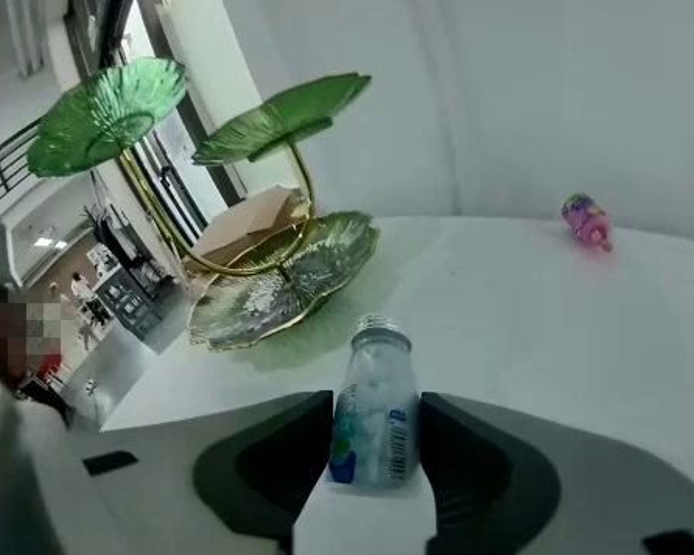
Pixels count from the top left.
- Depth to point (335, 69), please.
(A) 0.199m
(B) 0.913m
(C) 0.550m
(D) 0.331m
- (D)
- Would you say the green tiered leaf-dish stand located at (282, 272) lies more than 0.4m from where the camera is?
(A) Yes
(B) No
- (B)
- How far from the camera would you say point (497, 266) is?
(A) 0.110m
(B) 0.060m
(C) 0.203m
(D) 0.033m
- (C)
